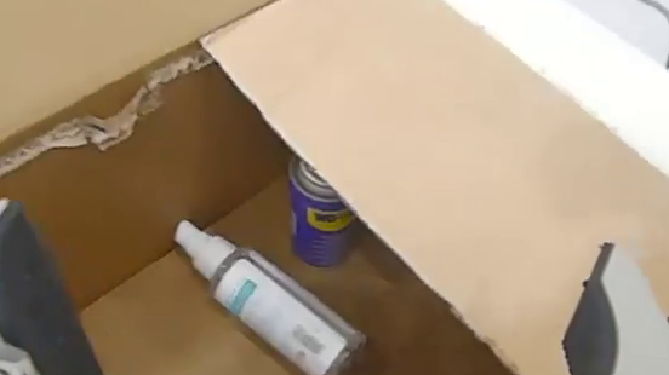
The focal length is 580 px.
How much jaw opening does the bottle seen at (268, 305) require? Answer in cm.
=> Something like 4.0 centimetres.
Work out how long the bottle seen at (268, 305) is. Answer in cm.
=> 13.7 centimetres or so.
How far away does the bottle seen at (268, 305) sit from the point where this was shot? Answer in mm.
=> Roughly 339 millimetres from the viewpoint.
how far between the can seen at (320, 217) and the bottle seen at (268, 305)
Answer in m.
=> Looks like 0.062 metres.
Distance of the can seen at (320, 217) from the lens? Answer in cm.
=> Approximately 32.5 centimetres.
